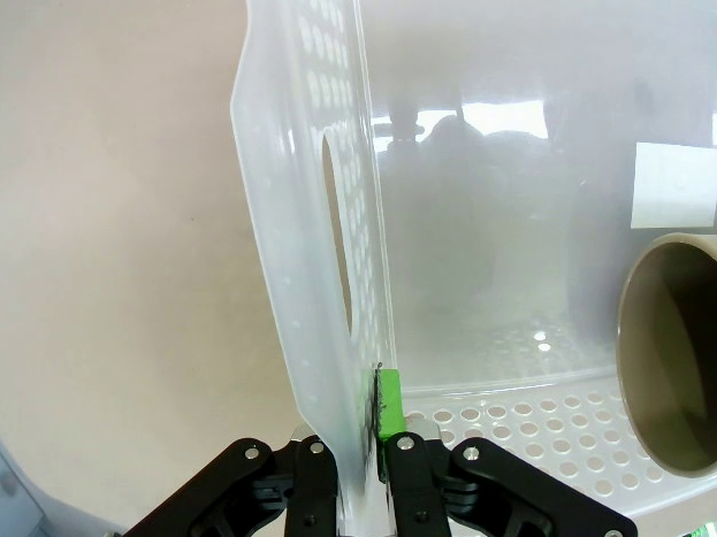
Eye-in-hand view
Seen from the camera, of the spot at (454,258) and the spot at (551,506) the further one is the spot at (454,258).
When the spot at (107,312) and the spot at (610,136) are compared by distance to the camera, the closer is the spot at (610,136).
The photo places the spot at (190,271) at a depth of 0.189 metres.
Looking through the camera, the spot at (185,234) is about 0.181 metres away.
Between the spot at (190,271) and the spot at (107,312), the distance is 0.071 metres.
